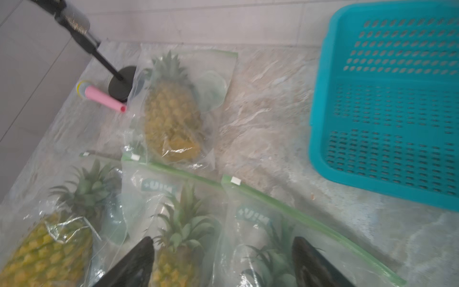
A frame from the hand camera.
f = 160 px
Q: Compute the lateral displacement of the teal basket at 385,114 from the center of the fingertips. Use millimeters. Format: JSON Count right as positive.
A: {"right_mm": 288}
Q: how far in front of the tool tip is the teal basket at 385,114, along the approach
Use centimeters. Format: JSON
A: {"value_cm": 22.5}
